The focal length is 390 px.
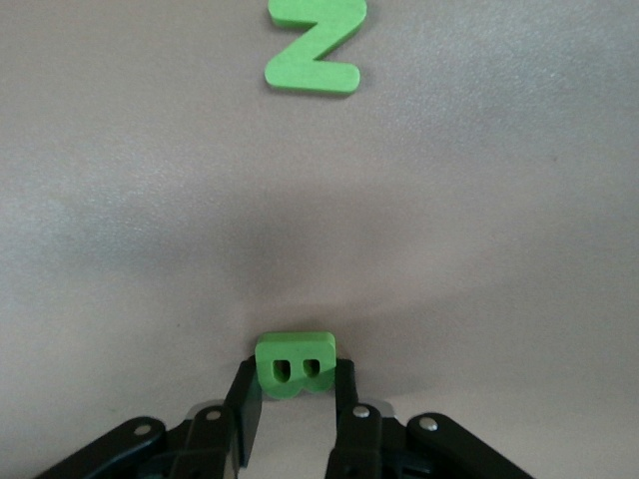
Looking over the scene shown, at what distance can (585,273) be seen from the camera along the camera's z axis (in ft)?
0.467

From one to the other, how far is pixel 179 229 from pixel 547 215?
0.137 m

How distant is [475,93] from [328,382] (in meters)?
0.117

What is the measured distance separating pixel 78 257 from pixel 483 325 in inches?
6.35

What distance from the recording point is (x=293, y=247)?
14.7 cm

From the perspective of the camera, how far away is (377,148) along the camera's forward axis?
0.137 metres

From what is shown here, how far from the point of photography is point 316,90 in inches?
5.11

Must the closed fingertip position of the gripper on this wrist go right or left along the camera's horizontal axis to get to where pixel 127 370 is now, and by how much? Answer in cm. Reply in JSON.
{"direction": "left", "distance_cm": 7.1}

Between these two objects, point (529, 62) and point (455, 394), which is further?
point (455, 394)

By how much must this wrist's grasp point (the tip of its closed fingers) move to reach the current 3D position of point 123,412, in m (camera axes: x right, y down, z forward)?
(-0.075, 0.015, 0.002)

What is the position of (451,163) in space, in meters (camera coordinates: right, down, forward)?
(0.046, -0.028, 0.137)

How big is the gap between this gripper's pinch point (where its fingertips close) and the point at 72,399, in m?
0.098

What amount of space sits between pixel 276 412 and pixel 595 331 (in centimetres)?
13.0

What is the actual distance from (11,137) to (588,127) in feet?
0.686

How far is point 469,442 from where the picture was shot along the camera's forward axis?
100mm

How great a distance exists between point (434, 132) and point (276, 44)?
0.206ft

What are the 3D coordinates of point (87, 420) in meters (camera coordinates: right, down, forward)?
(-0.103, 0.079, 0.168)

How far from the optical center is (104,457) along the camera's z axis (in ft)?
0.317

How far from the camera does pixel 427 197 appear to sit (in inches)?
5.51

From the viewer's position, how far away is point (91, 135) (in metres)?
0.142

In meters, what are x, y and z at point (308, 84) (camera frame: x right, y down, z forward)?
(-0.005, -0.052, 0.128)

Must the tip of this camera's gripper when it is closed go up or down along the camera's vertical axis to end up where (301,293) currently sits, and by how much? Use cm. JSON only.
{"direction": "up", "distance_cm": 3.9}

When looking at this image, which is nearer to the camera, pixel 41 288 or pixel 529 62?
pixel 529 62

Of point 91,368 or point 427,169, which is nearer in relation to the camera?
point 427,169

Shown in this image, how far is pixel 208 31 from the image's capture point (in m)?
0.133
